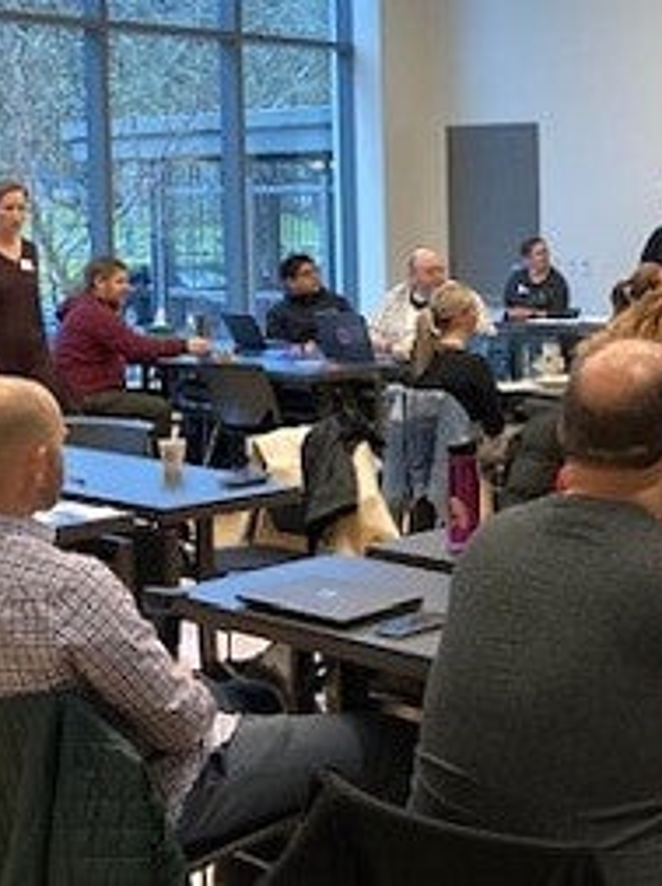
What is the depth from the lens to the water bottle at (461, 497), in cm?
337.9
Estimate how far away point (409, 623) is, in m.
2.736
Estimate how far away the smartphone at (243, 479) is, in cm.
449.6
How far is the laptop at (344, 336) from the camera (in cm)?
801.6
